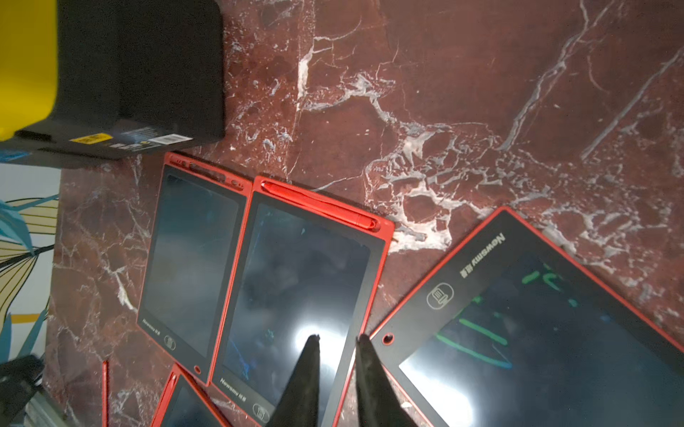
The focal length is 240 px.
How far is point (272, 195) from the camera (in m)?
0.233
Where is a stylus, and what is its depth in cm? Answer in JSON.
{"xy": [338, 212], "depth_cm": 20.7}
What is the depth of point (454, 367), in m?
0.171
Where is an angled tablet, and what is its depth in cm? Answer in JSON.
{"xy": [203, 200], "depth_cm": 27.1}
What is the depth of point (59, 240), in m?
0.421
